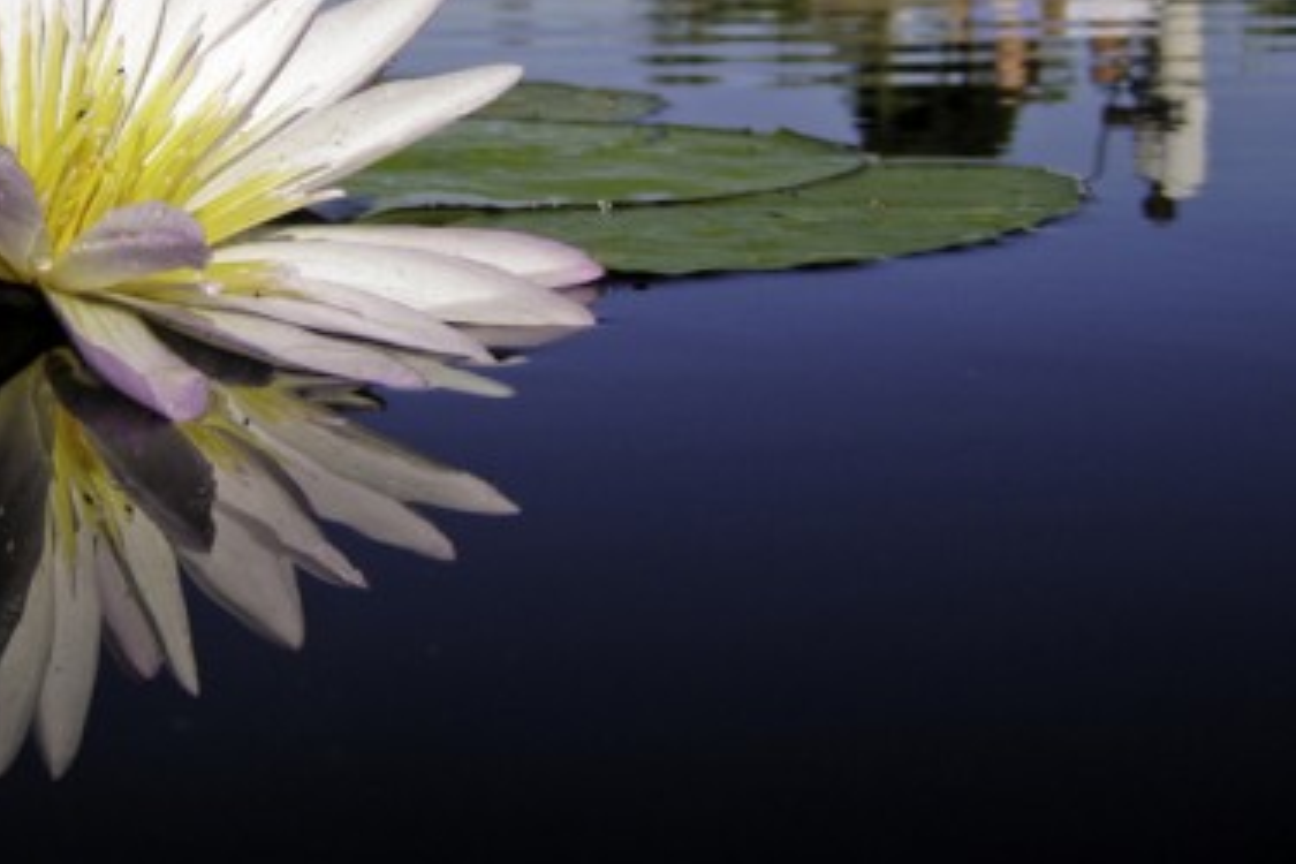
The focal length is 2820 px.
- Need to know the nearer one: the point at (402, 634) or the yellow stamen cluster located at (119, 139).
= point at (402, 634)
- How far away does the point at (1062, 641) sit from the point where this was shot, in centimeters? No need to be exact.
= 29
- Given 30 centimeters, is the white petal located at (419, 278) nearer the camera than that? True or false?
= False
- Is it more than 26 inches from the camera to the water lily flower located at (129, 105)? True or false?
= False
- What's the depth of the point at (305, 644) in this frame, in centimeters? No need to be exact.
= 29
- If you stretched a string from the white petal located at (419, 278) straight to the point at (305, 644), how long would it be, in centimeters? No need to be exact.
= 11
